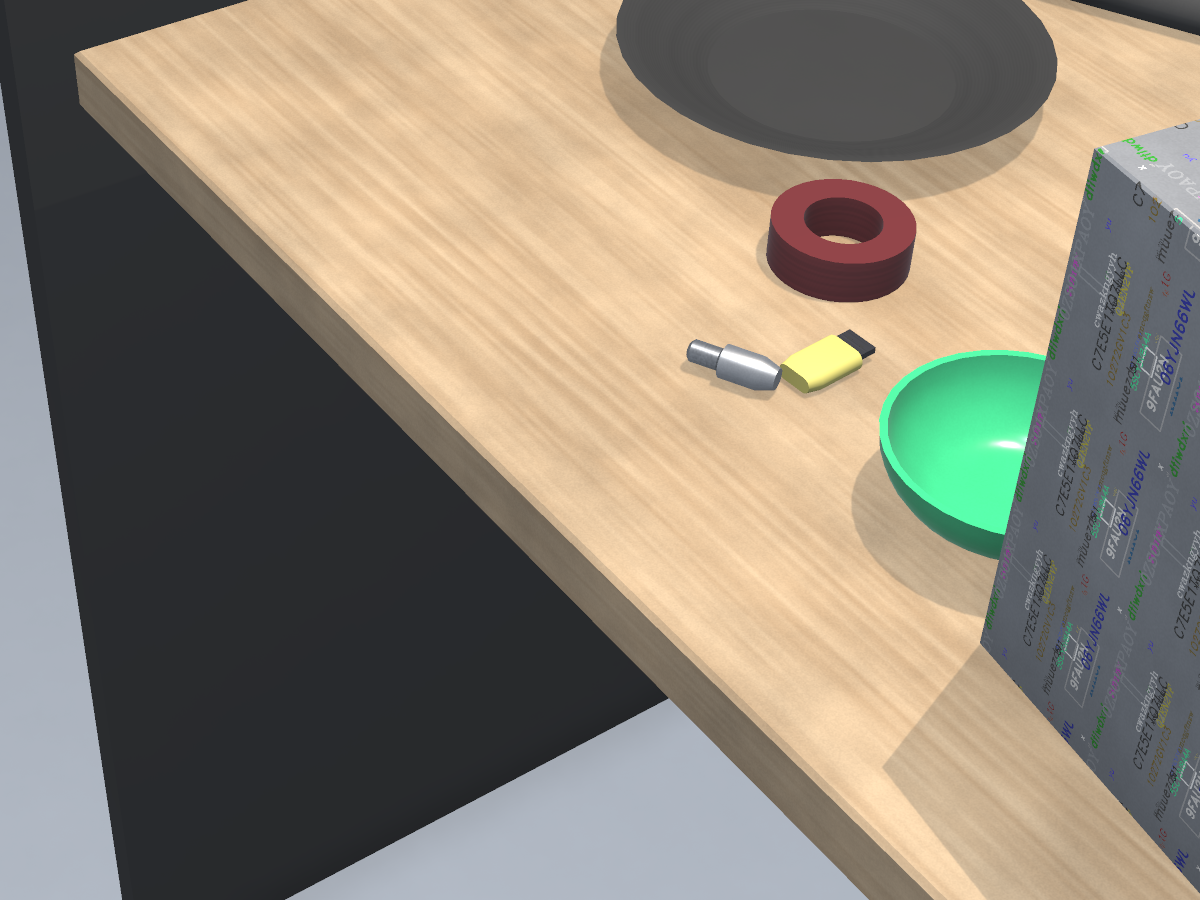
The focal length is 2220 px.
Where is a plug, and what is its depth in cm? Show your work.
Location: (736, 365)
Opposite edges: (687, 348), (780, 379)
Size in the image = √((780 − 687)² + (379 − 348)²) = 98 px
Real size ≈ 3.7 cm
Distance from the camera = focal length × real size / size in the image = 2220 × 3.7 / 98 = 83.8 cm
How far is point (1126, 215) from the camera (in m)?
0.605
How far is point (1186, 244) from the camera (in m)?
0.586
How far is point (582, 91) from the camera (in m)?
0.984
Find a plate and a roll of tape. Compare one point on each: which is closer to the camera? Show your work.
Plate: pixel (844, 71), depth ≈ 100.0 cm
Roll of tape: pixel (835, 261), depth ≈ 86.5 cm
Depths: 86.5 < 100.0
Closer to the camera: roll of tape
